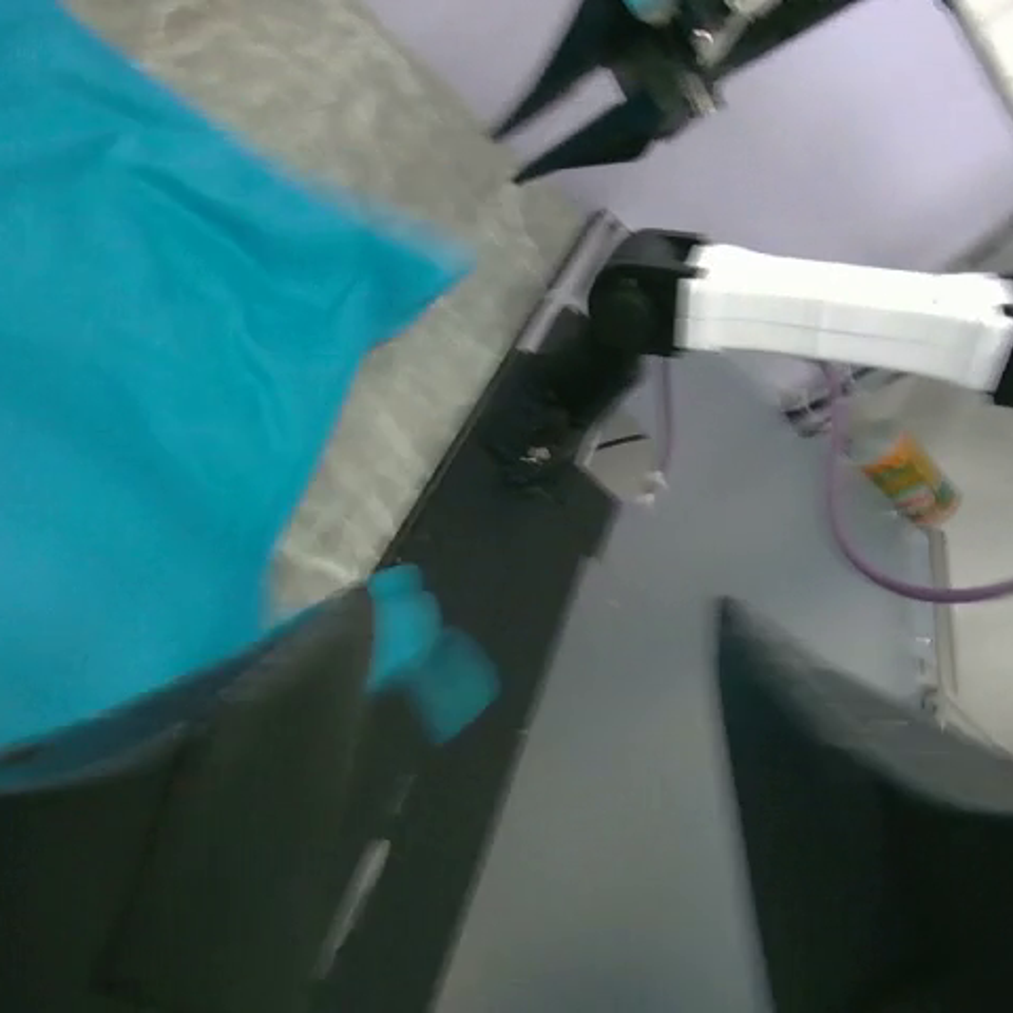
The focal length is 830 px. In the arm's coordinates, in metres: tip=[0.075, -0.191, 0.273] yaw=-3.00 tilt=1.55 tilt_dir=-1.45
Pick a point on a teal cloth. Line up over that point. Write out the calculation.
Teal cloth: pixel (144, 315)
Spot straight below the gripper: (134, 882)
Gap right in the picture ≈ -0.083 m
Gap up in the picture ≈ 0.258 m
Picture right, in the arm's axes = (cos(yaw), sin(yaw)) = (cos(-3.00), sin(-3.00)) = (-0.990, -0.141)
Picture up, in the arm's axes = (-sin(yaw), cos(yaw)) = (0.141, -0.990)
Move = gap right * picture right + gap up * picture up = -0.083 * (-0.990, -0.141) + 0.258 * (0.141, -0.990) = (0.119, -0.244) m
New position = tip + move = (0.075, -0.191) + (0.119, -0.244) = (0.194, -0.435) m
Length of the move = sqrt(0.119^2 + (-0.244)^2) = 0.271 m
Lined up before the move (within 0.02 m)? 0.271 >= 0.02, so no
